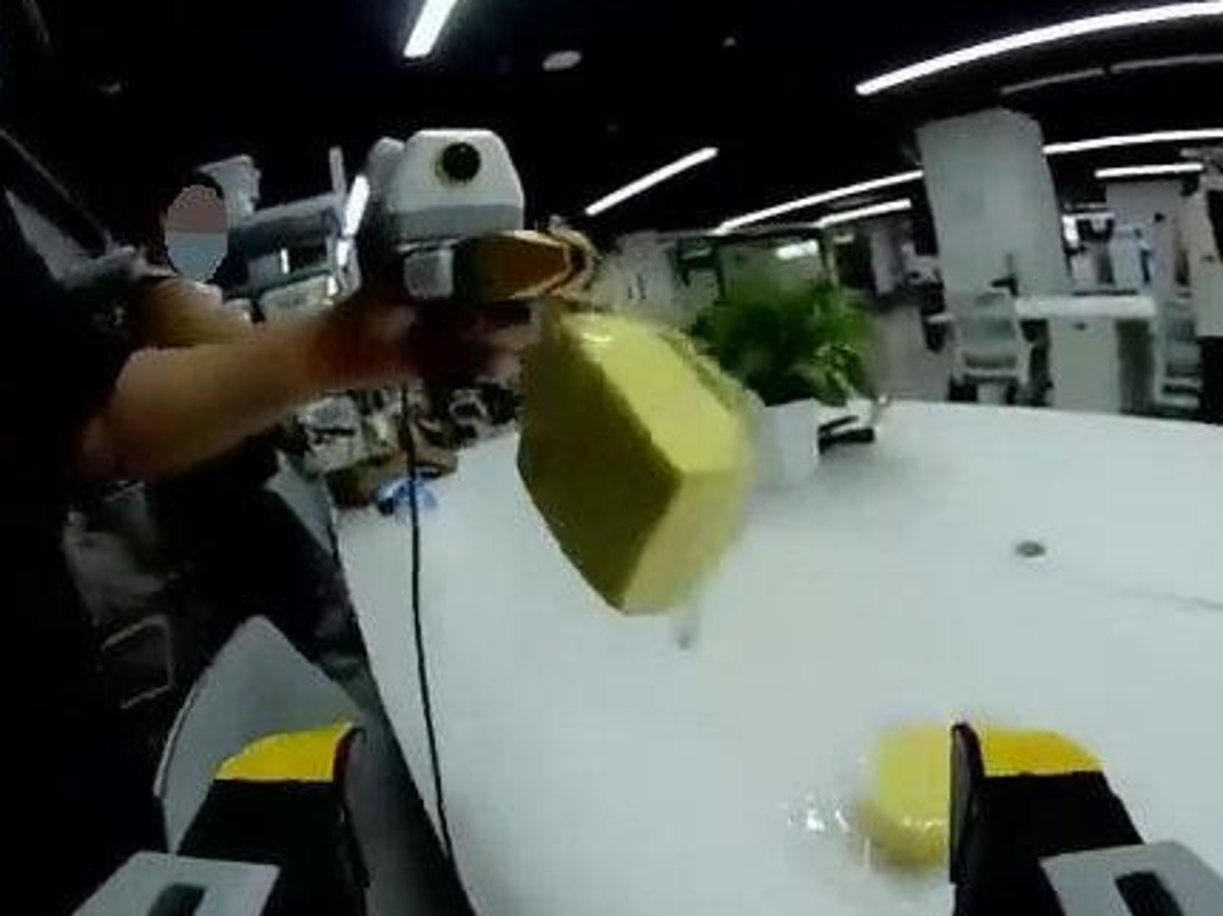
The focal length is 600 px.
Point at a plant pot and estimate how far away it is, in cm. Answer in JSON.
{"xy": [786, 450], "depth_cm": 87.6}
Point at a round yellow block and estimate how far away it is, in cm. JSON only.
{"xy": [900, 809], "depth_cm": 26.3}
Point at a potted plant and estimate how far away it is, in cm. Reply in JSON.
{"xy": [786, 339], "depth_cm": 82.9}
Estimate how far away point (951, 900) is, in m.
0.225
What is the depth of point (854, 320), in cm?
84.8
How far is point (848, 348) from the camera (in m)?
0.843
